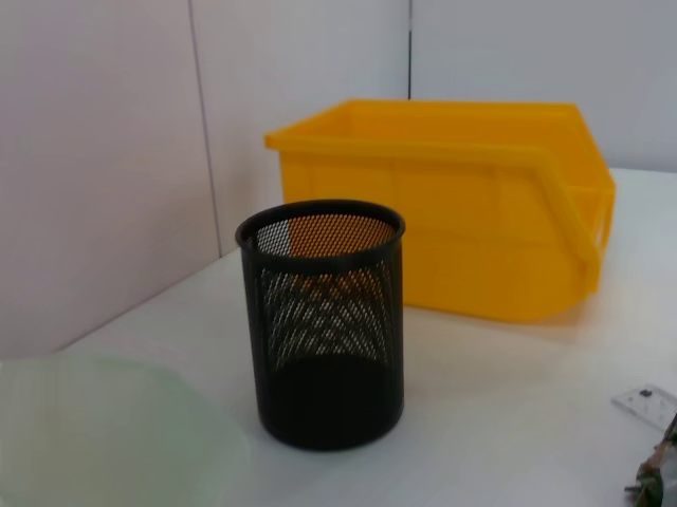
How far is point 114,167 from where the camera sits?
44.1 cm

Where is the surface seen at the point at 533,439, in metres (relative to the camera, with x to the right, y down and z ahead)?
(0.099, 0.090, 0.319)

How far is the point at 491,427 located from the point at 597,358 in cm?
9.5

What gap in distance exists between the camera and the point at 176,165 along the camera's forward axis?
49.1 cm

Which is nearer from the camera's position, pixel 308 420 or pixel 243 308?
pixel 308 420

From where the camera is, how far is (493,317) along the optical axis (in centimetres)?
42.3

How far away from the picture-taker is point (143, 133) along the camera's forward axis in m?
0.459

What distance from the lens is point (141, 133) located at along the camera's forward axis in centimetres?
45.7

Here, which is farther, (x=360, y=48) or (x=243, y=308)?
(x=360, y=48)

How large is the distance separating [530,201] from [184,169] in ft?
0.863

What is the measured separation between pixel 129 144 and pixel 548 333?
1.008ft

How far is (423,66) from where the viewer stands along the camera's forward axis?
82.1 cm

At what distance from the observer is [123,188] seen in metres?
0.450

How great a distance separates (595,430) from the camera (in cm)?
32.3

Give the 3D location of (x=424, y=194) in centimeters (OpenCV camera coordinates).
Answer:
(5.8, -3.9, 40.2)

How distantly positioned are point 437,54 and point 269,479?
0.638m

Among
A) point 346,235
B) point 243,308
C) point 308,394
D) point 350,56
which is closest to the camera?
point 308,394

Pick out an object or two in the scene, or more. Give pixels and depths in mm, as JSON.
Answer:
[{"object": "pen holder", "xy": [323, 322], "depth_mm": 292}, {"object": "bin", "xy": [454, 202], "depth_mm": 396}]
